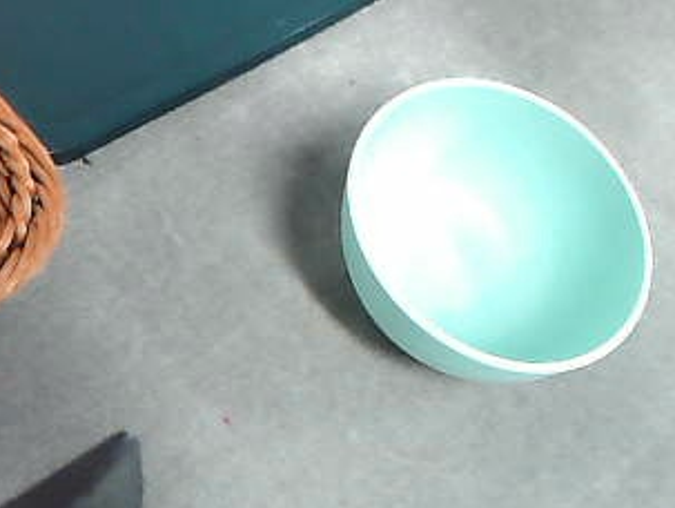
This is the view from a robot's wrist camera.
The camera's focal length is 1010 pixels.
i need the depth for the spot at 562,165
Tell me briefly. -> It's about 39.8 cm away.
Estimate, in the real 3D scene, the distance from the spot at 562,165 to the teal bowl at 500,228. Tell me briefly. -> My estimate is 4.4 cm.
The spot at 206,34 and the spot at 542,199: distance? Tell me briefly. -> It's about 15.5 cm.
Which is further into the scene, the teal bowl at 500,228 or the spot at 30,506? Tell me briefly. -> The teal bowl at 500,228 is farther.
